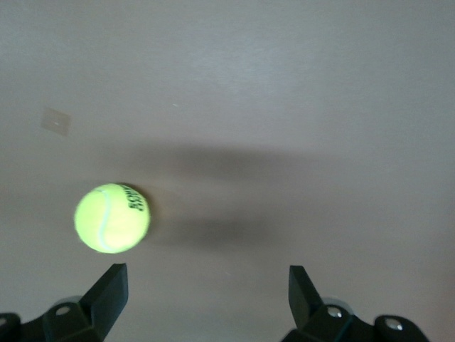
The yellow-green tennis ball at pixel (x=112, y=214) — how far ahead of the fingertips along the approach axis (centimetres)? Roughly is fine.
I'd say 9 centimetres.
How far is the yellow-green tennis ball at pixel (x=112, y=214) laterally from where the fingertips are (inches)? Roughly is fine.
Roughly 4 inches to the left.
